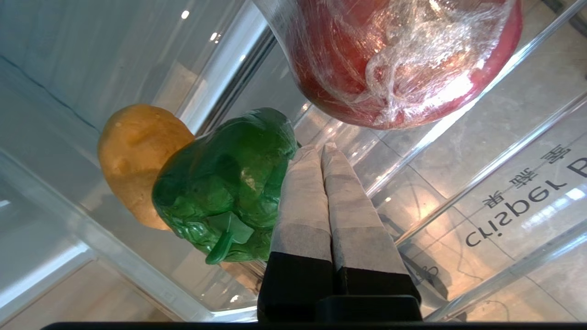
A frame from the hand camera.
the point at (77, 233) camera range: 251mm.
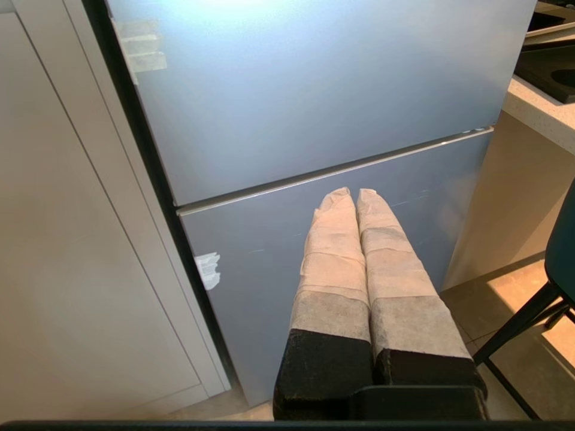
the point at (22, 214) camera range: 634mm.
